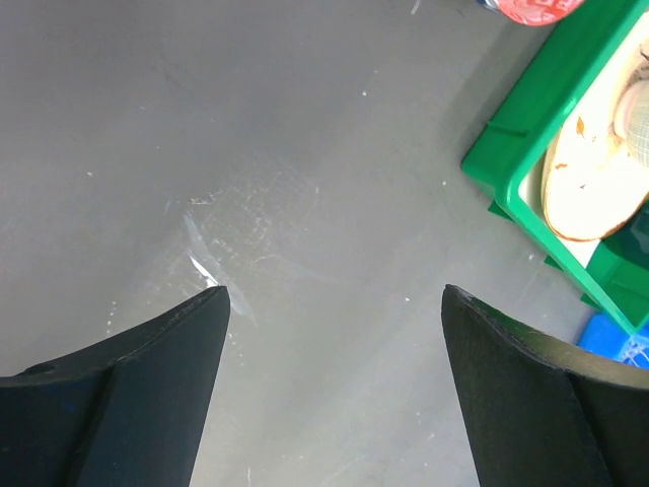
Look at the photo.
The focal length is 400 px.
**Checking: how far is the point at (254,210) from my camera right now? In meters, please.**
0.250 metres.

**What's the distance to the point at (559,236) from the camera position? In meters, please.**
0.351 metres.

**What is the range offset of the point at (268,348) behind the point at (80,286)? In meters, please.**
0.081 metres.

**Compute the depth of the point at (245,109) in camera coordinates. In meters, please.**
0.223 metres.

**How far off is the point at (86,242) from whoever took this picture? In meters, please.**
0.214 metres.

**Where along the depth axis is the point at (538,288), counting from the camera? In meters, please.**
0.449 metres.

**how far is it the point at (80,286) to the point at (559,236)
In meters, please.**
0.370 metres.

**I'd like to know the distance between the point at (245,109) and the point at (86,242). In meters, please.**
0.114 metres.

